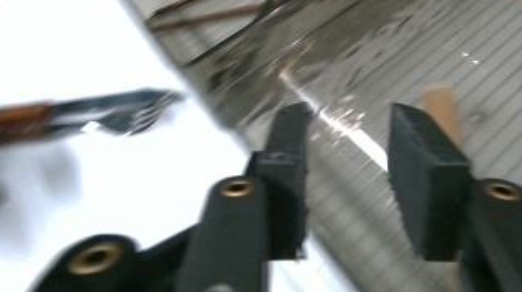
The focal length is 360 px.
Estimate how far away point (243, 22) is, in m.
0.302
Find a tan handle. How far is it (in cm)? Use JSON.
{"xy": [17, 123], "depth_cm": 27.0}
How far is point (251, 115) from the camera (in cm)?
24.9
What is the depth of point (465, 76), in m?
0.248
